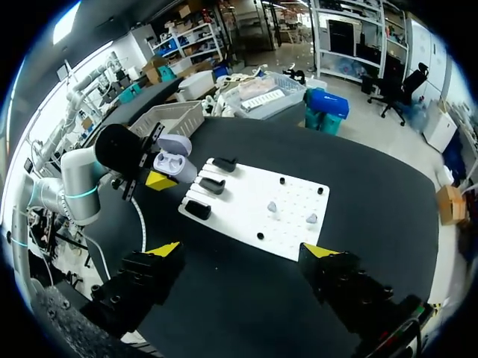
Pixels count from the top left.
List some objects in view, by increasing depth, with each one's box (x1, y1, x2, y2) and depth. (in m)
1. white pegboard: [179, 158, 330, 261], 0.288 m
2. black plastic clip: [184, 200, 211, 221], 0.295 m
3. black plastic clip: [199, 178, 226, 195], 0.308 m
4. black plastic clip: [212, 158, 238, 172], 0.337 m
5. white plastic basket: [129, 101, 204, 137], 0.424 m
6. white plastic basket: [223, 72, 306, 119], 0.676 m
7. blue box: [308, 89, 350, 119], 0.986 m

